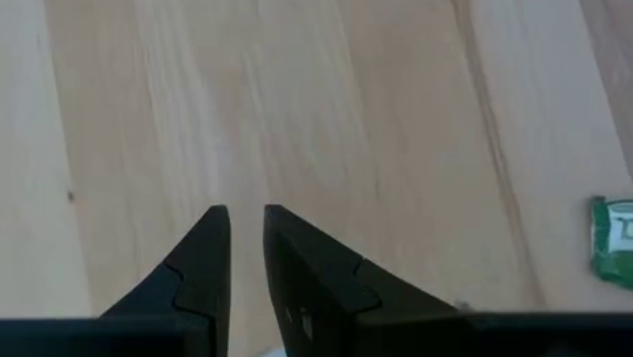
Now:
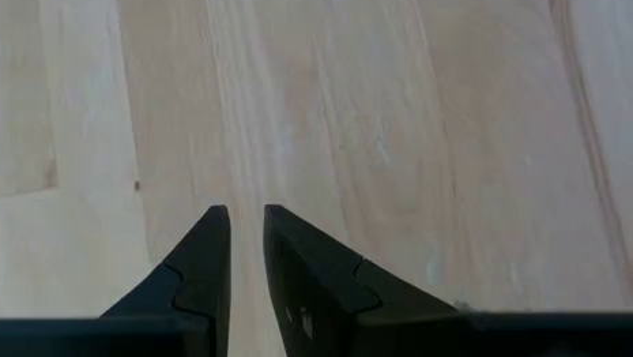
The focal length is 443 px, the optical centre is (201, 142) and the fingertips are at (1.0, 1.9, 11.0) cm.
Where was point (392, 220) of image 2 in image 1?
[321, 219]
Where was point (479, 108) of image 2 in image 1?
[397, 110]
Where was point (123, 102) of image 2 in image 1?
[54, 112]
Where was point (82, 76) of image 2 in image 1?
[10, 86]
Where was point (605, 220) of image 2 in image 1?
[507, 212]
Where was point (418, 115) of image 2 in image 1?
[342, 118]
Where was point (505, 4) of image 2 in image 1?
[416, 11]
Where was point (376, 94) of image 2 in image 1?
[303, 98]
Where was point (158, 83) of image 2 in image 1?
[90, 92]
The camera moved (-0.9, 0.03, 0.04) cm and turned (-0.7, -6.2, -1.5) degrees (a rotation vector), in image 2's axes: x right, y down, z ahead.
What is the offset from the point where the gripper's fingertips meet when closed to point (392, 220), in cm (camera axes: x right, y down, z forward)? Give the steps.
Match in image 1: (321, 219)
Lens distortion: small, but the shift is too small to rely on once the turn is undone
Depth by eye ~ 18.7 cm
Right of the camera = (x - centre x) * depth / focal length = (392 - 201) * 18.7 / 443 = 8.1 cm
Down from the camera = (y - centre y) * depth / focal length = (220 - 142) * 18.7 / 443 = 3.3 cm
From the fingertips = (right, down, depth) - fingertips = (8.1, 3.3, 18.7) - (1.0, 1.9, 11.0) = (7.1, 1.4, 7.7) cm
If I closed now, would that point be between the fingertips? no
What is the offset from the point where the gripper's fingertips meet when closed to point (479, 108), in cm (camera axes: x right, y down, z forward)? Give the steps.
Match in image 1: (397, 110)
Lens distortion: small, but the shift is too small to rely on once the turn is undone
Depth by eye ~ 18.1 cm
Right of the camera = (x - centre x) * depth / focal length = (479 - 201) * 18.1 / 443 = 11.4 cm
Down from the camera = (y - centre y) * depth / focal length = (108 - 142) * 18.1 / 443 = -1.4 cm
From the fingertips = (right, down, depth) - fingertips = (11.4, -1.4, 18.1) - (1.0, 1.9, 11.0) = (10.4, -3.3, 7.1) cm
If I closed now, would that point be between the fingertips? no
